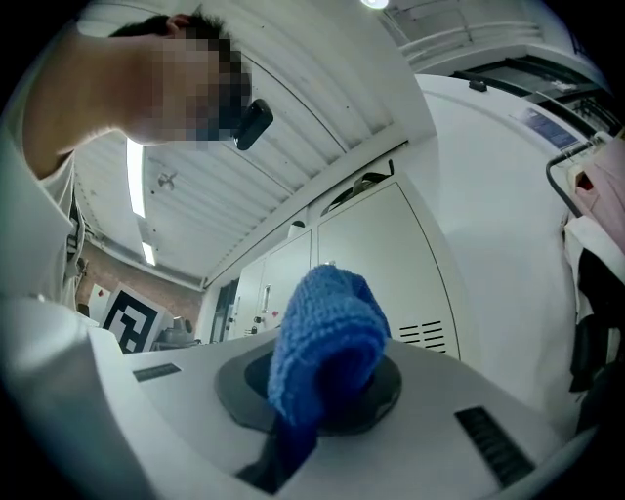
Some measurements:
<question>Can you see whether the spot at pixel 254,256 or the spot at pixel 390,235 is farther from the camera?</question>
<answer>the spot at pixel 254,256</answer>
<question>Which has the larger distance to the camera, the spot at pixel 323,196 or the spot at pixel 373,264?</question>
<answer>the spot at pixel 323,196</answer>
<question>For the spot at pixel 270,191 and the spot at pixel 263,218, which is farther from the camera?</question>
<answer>the spot at pixel 263,218</answer>
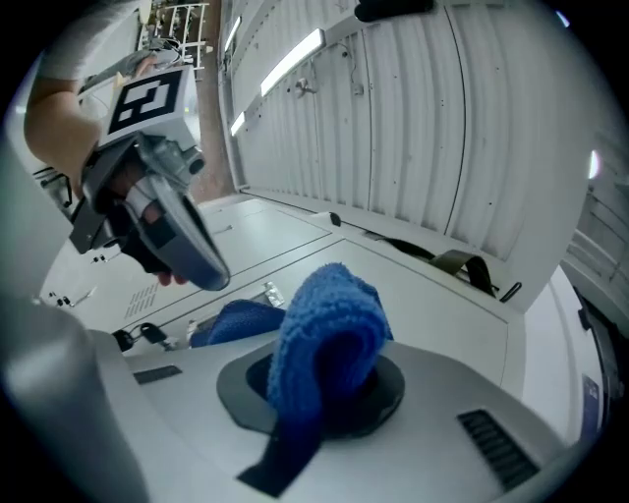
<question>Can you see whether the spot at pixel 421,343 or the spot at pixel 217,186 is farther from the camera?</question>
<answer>the spot at pixel 217,186</answer>
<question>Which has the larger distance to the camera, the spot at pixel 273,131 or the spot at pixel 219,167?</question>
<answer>the spot at pixel 219,167</answer>
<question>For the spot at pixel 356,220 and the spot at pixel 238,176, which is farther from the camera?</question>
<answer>the spot at pixel 238,176</answer>
